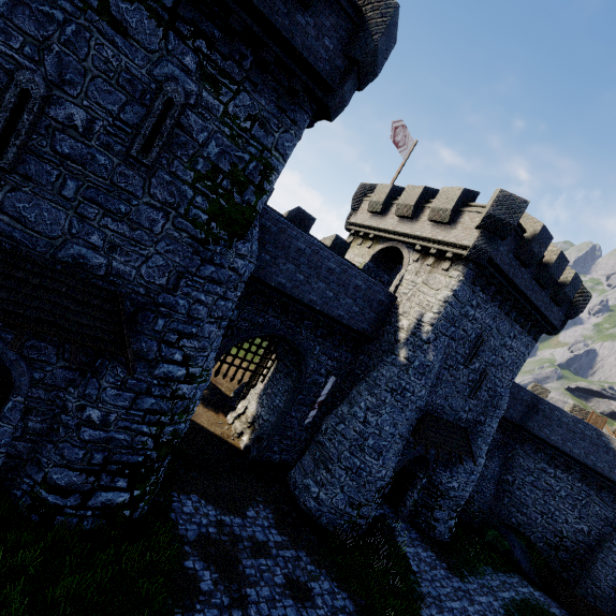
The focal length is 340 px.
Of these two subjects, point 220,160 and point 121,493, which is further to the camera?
point 121,493

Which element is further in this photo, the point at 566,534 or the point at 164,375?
the point at 566,534

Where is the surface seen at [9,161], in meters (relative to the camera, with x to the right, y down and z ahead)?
(-6.42, -3.15, 7.26)

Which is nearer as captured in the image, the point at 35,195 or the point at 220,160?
the point at 35,195

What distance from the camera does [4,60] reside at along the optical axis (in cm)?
682

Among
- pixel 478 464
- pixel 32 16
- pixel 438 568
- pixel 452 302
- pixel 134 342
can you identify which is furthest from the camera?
pixel 478 464

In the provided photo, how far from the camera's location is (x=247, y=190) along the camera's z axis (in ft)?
32.7

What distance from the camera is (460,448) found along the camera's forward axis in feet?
63.7

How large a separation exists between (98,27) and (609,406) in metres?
102

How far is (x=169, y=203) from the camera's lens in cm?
910

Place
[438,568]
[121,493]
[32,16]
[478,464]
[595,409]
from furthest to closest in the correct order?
[595,409] > [478,464] > [438,568] > [121,493] > [32,16]

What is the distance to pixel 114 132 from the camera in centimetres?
804

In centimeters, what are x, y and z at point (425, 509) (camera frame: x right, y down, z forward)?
(696, 1192, 2059)

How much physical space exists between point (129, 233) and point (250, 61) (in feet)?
18.1

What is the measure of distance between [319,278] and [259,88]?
8023 millimetres

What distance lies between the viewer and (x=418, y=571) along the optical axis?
16.4 meters

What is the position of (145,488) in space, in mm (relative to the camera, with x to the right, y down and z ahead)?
(-5117, 5678, 10789)

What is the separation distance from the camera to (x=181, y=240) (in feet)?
31.4

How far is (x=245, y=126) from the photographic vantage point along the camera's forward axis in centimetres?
937

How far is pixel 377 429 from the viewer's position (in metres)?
16.0

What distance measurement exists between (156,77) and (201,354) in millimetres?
7385

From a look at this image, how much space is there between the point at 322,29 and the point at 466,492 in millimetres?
23994

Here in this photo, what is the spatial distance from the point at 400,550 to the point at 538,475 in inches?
572
